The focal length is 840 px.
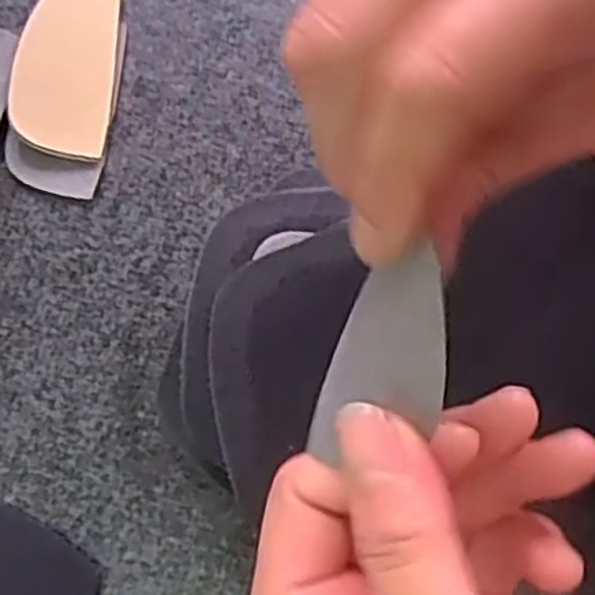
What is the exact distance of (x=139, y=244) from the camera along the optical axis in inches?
11.55

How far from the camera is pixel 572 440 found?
197mm

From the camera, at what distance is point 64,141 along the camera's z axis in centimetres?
29.5

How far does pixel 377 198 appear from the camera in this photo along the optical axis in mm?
174

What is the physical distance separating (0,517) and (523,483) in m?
0.17

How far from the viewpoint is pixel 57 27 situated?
30.2 centimetres

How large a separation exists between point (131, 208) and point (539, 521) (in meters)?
0.17

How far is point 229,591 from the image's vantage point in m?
0.27

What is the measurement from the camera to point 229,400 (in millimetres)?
259

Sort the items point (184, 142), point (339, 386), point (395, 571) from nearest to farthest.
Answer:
point (395, 571), point (339, 386), point (184, 142)

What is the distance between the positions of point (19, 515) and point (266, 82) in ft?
0.57

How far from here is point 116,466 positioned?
0.28m

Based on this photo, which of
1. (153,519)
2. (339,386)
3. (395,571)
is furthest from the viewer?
(153,519)

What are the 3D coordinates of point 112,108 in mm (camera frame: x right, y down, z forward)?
(-67, -69, 300)

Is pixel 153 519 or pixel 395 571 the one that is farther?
pixel 153 519

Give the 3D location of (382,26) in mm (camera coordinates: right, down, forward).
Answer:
(17, -53, 162)

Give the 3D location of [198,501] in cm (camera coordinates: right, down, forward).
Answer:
(-3.3, 6.7, 27.7)

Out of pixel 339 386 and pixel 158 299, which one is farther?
pixel 158 299

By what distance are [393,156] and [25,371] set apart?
0.17 m

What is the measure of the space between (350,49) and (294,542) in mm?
114

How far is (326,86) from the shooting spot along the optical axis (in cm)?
17.1

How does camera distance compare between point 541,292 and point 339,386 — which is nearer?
point 339,386

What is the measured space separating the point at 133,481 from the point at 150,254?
0.253ft
